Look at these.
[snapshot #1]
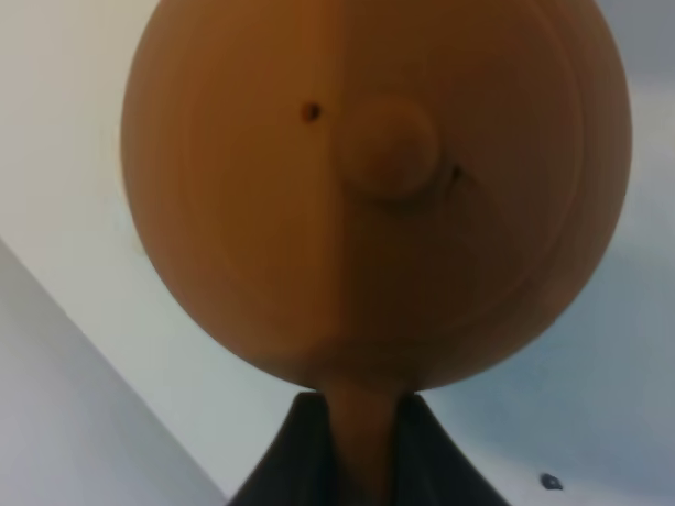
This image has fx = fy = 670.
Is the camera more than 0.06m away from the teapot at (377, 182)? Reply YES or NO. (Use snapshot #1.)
YES
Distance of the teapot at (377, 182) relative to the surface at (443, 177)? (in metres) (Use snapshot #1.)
0.009m
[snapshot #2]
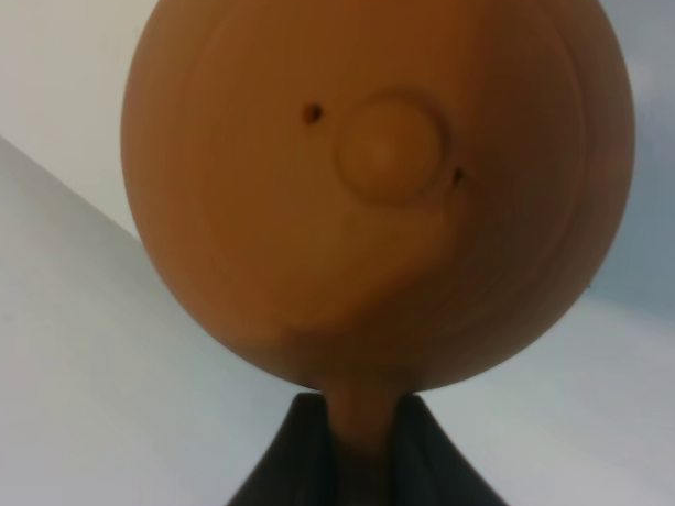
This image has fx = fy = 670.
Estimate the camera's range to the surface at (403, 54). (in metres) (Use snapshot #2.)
0.087m
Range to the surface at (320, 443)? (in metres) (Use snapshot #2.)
0.099m
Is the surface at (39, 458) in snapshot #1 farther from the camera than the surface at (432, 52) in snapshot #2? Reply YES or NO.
YES
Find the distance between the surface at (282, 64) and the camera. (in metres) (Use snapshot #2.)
0.090m
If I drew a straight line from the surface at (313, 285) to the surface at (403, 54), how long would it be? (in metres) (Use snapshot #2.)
0.034m
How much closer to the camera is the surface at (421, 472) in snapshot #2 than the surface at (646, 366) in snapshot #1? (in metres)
0.084m
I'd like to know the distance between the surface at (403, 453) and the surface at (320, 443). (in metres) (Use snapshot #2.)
0.012m
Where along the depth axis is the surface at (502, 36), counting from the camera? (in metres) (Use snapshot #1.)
0.089m
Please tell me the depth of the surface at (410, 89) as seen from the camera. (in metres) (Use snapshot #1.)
0.087m
